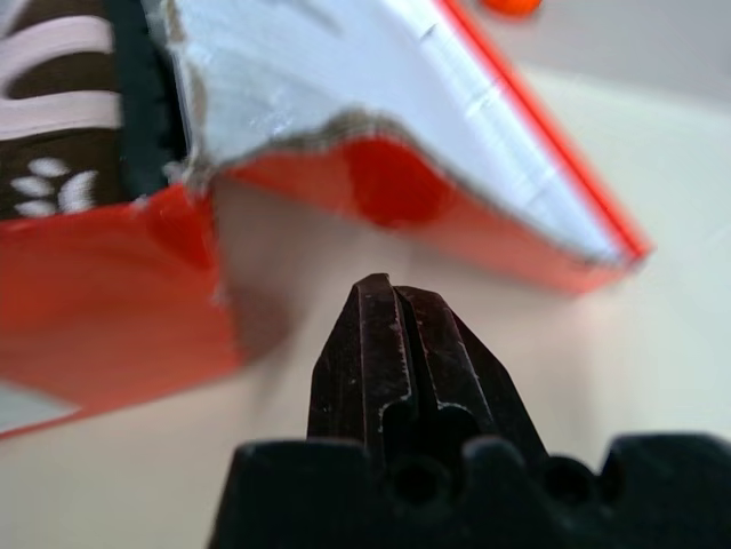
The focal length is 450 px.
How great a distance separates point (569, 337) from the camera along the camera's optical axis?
14.3 cm

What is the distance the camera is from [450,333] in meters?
0.08

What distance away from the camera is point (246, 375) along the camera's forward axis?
124mm

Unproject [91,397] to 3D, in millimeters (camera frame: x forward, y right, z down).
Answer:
(105, -63, 29)

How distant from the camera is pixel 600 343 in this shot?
0.472 ft

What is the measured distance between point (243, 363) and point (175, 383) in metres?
0.02

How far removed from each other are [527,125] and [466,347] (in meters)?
0.14

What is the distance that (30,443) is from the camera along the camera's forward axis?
10.9cm

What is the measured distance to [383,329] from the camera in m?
0.07

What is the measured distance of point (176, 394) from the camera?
0.12 m

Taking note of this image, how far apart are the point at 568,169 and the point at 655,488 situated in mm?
144

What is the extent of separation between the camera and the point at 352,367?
0.07m

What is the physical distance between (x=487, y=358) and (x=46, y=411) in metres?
0.10

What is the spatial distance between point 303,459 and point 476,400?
0.083 ft

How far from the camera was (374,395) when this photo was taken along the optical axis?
63 mm

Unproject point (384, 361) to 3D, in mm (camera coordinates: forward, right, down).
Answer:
(68, 3, 13)

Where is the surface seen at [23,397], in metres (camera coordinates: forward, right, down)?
(0.095, -0.072, 0.026)
